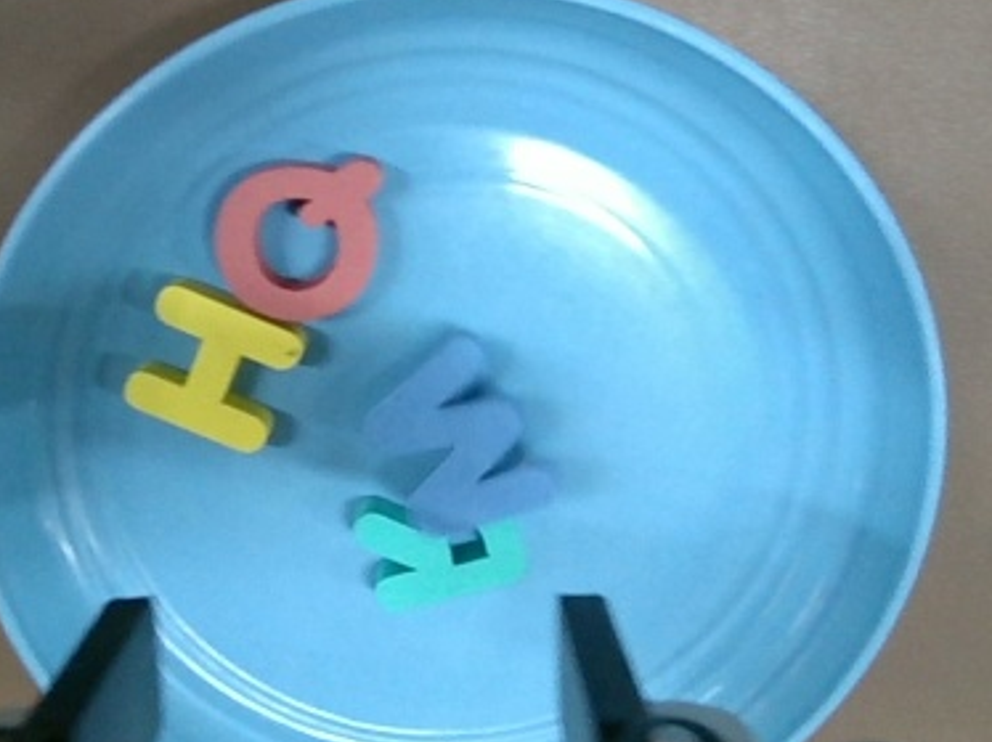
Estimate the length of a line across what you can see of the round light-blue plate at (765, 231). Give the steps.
Real size ≈ 19.4 cm
Opposite edges: (2, 621), (892, 215)
Size in pixels = √((892 - 2)² + (621 - 215)²) = 978 px
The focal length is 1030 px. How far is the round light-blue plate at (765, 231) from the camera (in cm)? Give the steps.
Distance = focal length · real size / size in pixels = 1030 · 19.4 / 978 = 20.4 cm
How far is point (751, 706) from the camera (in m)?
0.227
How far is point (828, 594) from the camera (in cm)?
22.2
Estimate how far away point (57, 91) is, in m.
0.208
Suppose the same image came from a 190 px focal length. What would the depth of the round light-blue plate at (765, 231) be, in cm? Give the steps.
Distance = focal length · real size / size in pixels = 190 · 19.4 / 978 = 3.8 cm
